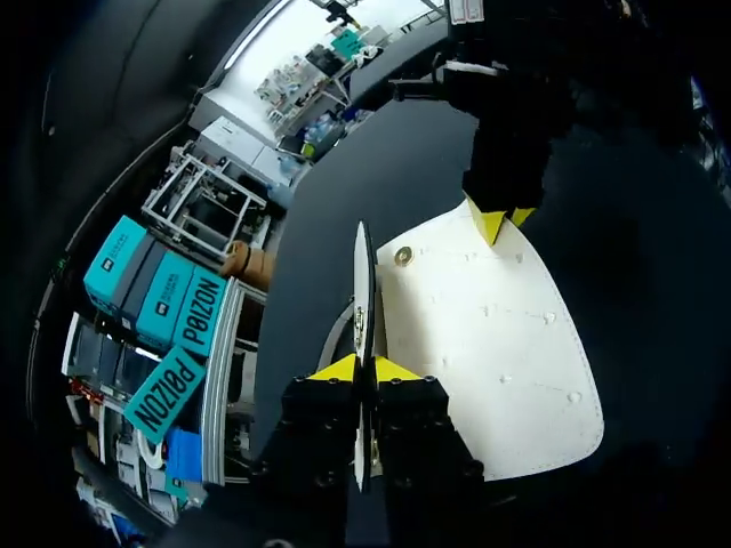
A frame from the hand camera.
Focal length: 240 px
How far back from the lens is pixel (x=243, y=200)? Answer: 133.2 in.
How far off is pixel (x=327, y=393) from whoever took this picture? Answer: 3.1 in.
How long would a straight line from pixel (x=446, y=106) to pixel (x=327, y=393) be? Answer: 16.9 in.
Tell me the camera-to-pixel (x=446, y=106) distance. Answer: 12.6 in.
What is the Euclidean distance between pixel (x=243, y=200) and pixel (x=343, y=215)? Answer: 145.5 in.
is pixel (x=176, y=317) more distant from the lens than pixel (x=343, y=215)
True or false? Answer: True.
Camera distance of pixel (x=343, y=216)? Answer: 15.1 in.
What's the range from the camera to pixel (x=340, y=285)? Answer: 12.0 in.
